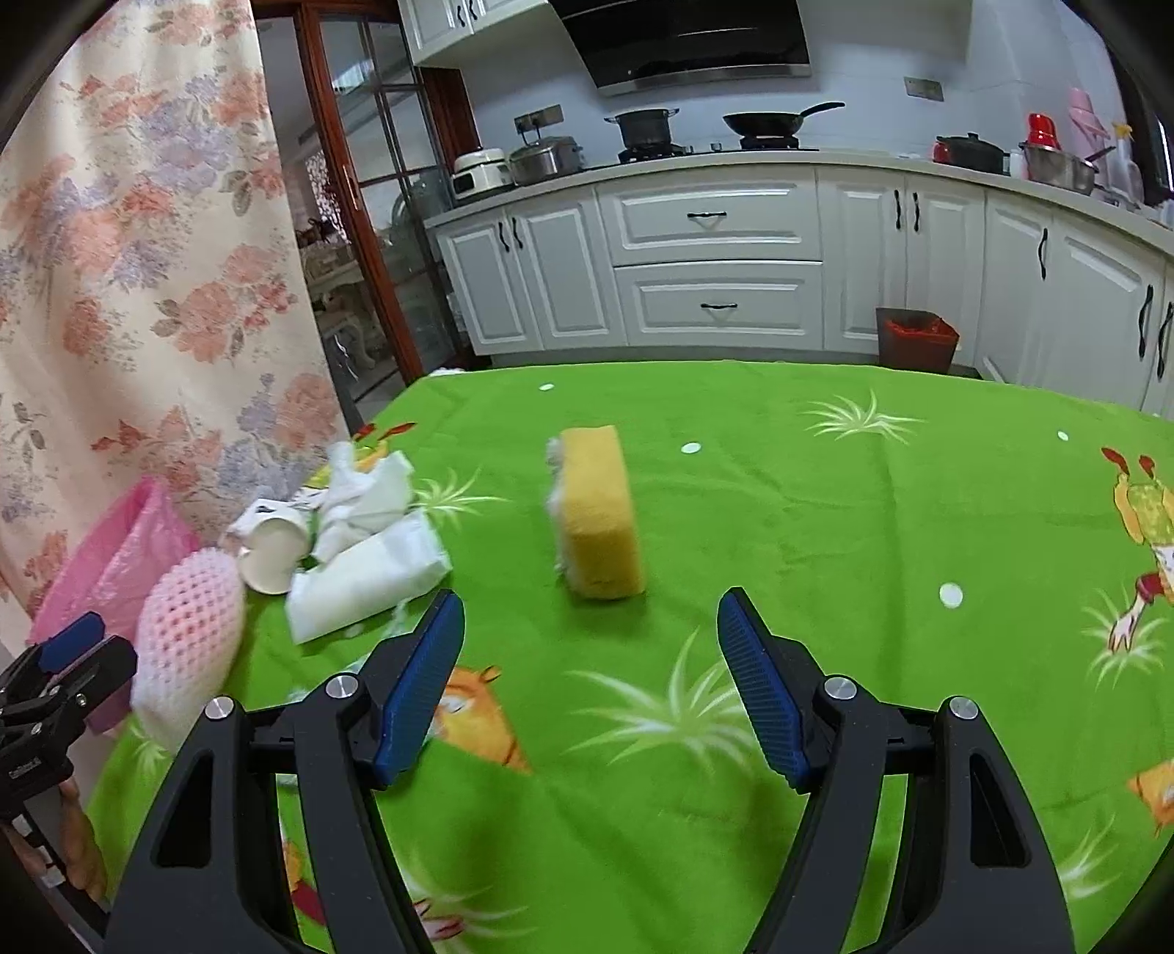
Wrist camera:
- Sanity check: how long is the sponge really (m)?
- around 0.072 m
- The sponge — how wide is it in reality (m)?
- around 0.029 m
- How far away does the sponge sit from the point where this was shot (m)?
- around 0.156 m
